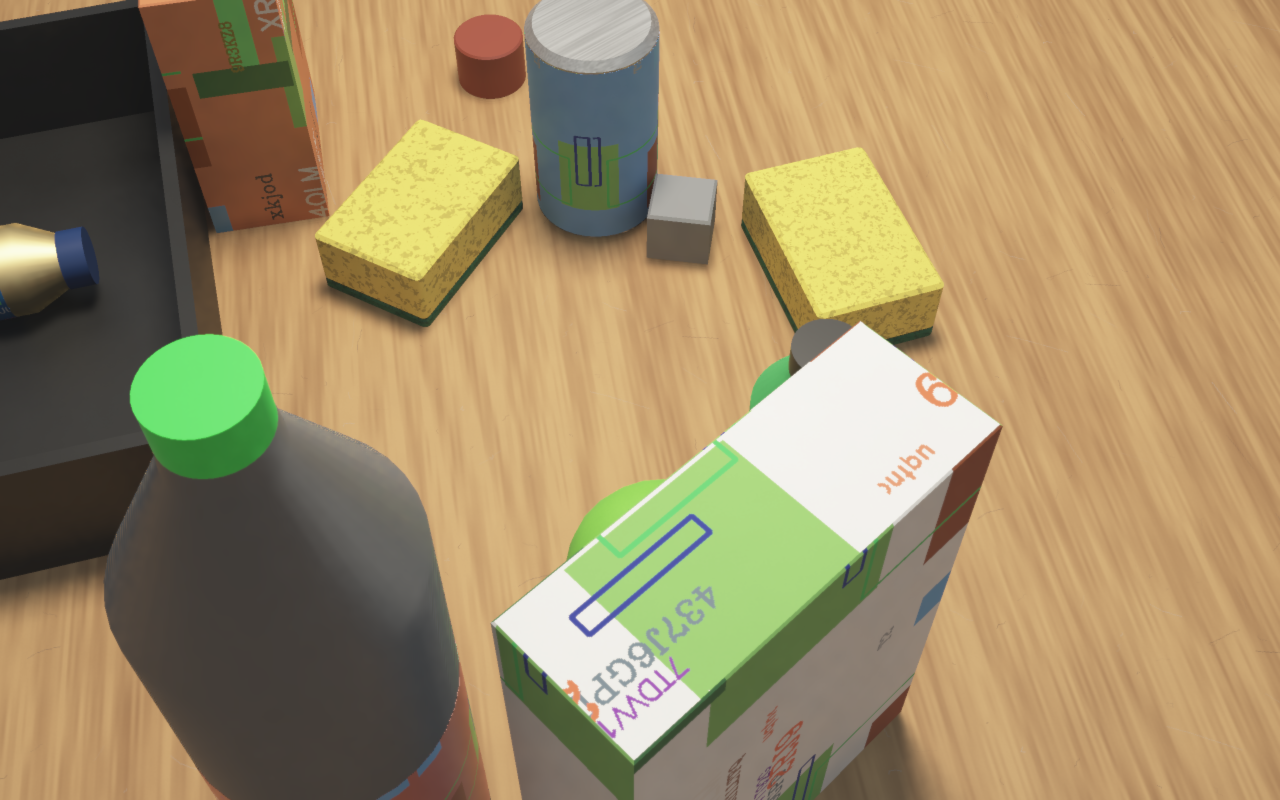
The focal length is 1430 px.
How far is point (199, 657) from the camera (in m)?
0.357
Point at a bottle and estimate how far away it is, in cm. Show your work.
Location: (284, 597)
Endpoints: (108, 620), (433, 546)
Size in pixels = sqrt((433 - 108)^2 + (620 - 546)^2) = 333 px
Real size: about 8.6 cm
Depth = focal length * real size / size in pixels = 1430 * 8.6 / 333 = 36.9 cm
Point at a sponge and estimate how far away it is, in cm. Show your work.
Location: (840, 246)
Endpoints: (772, 287), (906, 220)
Size in pixels = sqrt((906 - 772)^2 + (287 - 220)^2) = 150 px
Real size: about 7.6 cm
Depth = focal length * real size / size in pixels = 1430 * 7.6 / 150 = 72.5 cm
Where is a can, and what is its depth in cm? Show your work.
Location: (594, 112)
Endpoints: (531, 119), (657, 119)
Size in pixels = 657 - 531 = 126 px
Real size: about 6.3 cm
Depth = focal length * real size / size in pixels = 1430 * 6.3 / 126 = 71.5 cm
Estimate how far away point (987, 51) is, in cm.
86.5
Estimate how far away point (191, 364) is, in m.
0.330
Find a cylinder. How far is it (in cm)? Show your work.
Location: (490, 56)
Endpoints: (486, 15), (493, 98)
Size in pixels = sqrt((493 - 486)^2 + (98 - 15)^2) = 83 px
Real size: about 4.8 cm
Depth = focal length * real size / size in pixels = 1430 * 4.8 / 83 = 82.7 cm
